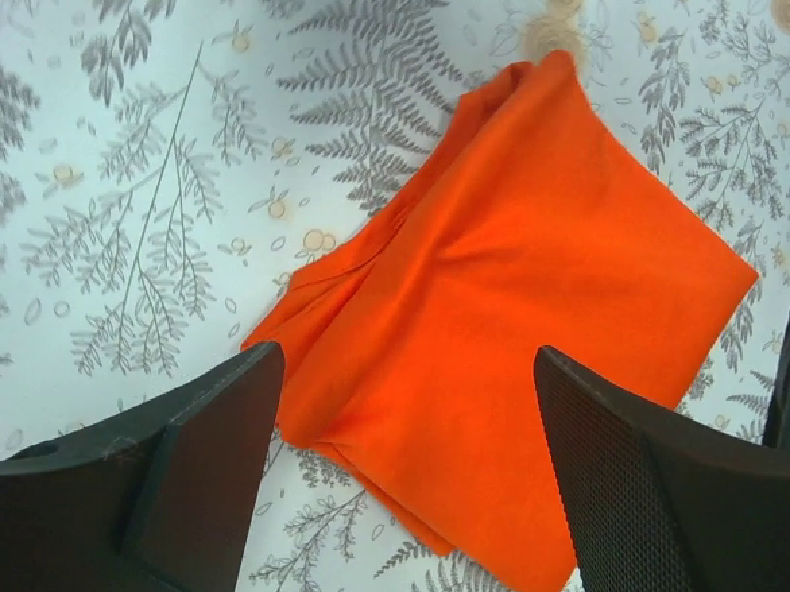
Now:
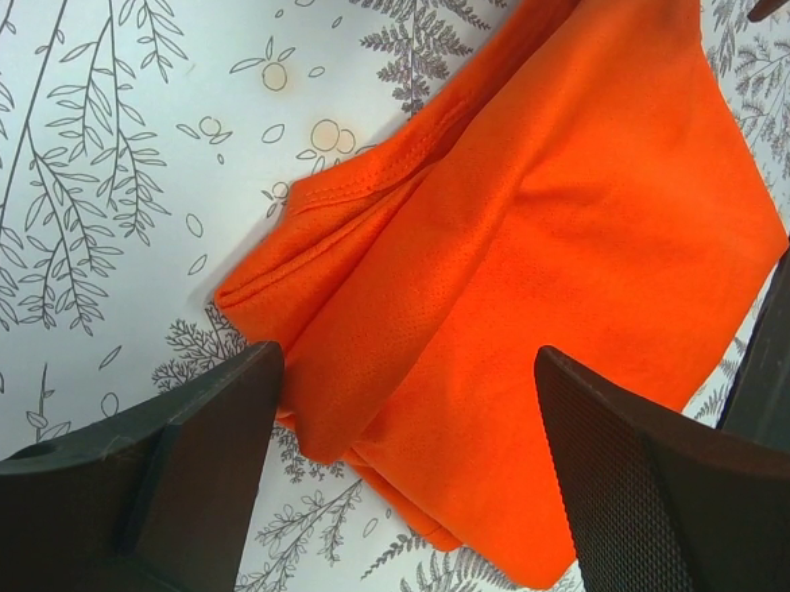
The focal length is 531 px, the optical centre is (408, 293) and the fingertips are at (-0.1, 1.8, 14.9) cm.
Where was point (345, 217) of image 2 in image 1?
[325, 289]
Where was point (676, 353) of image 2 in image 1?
[631, 376]
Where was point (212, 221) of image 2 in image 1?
[242, 302]
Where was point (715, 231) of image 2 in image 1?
[649, 271]
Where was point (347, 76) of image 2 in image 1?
[325, 201]
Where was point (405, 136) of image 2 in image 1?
[367, 232]
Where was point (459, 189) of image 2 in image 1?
[388, 260]
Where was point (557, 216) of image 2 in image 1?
[484, 273]
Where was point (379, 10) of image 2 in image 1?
[344, 157]
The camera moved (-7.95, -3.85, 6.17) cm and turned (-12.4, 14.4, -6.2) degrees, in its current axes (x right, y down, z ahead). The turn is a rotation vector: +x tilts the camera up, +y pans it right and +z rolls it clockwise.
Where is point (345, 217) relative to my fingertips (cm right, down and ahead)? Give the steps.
In image 1: (325, 289)
Lens distortion: small
Corrected for the turn = (325, 289) rotated by (12.4, -14.4, 6.2) degrees = (182, 149)
Shift in x = 182 - 345 = -163 px
Pixels from centre = 182 - 408 = -226 px
Depth = (focal length * move right - pixels from centre * move ahead) / shift = (531 * (-7.95) - (-226) * 6.17) / (-163) = (-4221.45 - (-1394.42)) / (-163) = -2827.03 / (-163) = 17.3 cm
Right of the camera = (x - centre x) * depth / focal length = (345 - 408) * 17.3 / 531 = -2.1 cm
Down from the camera = (y - centre y) * depth / focal length = (217 - 293) * 17.3 / 531 = -2.5 cm
Offset = (right, down, depth) - fingertips = (-2.1, -2.5, 17.3) - (-0.1, 1.8, 14.9) = (-2.0, -4.3, 2.4) cm
Would closing now pinch that exact spot? no
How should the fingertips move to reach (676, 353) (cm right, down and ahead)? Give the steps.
In image 1: (631, 376)
Lens distortion: small
Corrected for the turn = (631, 376) rotated by (12.4, -14.4, 6.2) degrees = (481, 273)
Shift in x = 481 - 676 = -195 px
Pixels from centre = 481 - 408 = 73 px
Depth = (focal length * move right - pixels from centre * move ahead) / shift = (531 * (-7.95) - 73 * 6.17) / (-195) = (-4221.45 - 450.41) / (-195) = -4671.86 / (-195) = 24.0 cm
Right of the camera ~ 12.3 cm
Down from the camera ~ 2.8 cm
Offset = (right, down, depth) - fingertips = (12.3, 2.8, 24.0) - (-0.1, 1.8, 14.9) = (12.4, 1.0, 9.1) cm
Would closing now pinch that exact spot? no
